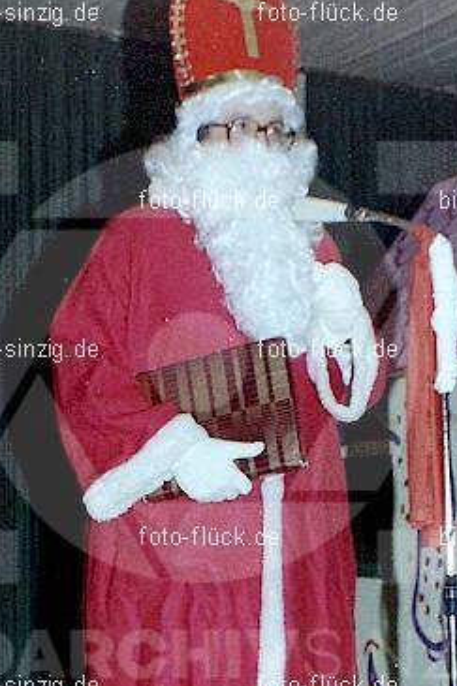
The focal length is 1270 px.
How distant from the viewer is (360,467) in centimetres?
455

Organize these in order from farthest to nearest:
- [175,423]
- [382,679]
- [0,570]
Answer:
[0,570]
[382,679]
[175,423]

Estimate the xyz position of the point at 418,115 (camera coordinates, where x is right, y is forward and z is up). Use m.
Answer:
(0.97, 6.66, 1.16)

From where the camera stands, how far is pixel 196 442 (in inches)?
88.7

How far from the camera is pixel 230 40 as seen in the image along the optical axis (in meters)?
2.56

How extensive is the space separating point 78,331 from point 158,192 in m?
0.33

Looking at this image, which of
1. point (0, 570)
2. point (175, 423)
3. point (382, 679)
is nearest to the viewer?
point (175, 423)

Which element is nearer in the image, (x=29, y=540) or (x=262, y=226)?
(x=262, y=226)

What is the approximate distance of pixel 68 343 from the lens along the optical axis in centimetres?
241

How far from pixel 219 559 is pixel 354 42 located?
4266 millimetres

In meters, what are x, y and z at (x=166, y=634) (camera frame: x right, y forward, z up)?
(-0.11, 2.29, -0.53)

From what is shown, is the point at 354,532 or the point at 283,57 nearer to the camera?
the point at 283,57

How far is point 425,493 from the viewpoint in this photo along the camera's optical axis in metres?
2.11

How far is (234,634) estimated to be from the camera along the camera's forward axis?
2295 mm

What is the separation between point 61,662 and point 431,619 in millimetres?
1949

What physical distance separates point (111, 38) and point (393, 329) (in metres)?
2.06

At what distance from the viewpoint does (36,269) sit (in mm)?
5471

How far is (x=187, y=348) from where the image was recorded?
244cm

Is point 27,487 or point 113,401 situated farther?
point 27,487

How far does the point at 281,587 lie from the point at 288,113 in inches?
36.4

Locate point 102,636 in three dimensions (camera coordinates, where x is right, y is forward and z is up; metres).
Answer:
(-0.24, 2.36, -0.55)

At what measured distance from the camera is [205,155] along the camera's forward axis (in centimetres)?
249

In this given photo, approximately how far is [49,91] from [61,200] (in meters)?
0.48
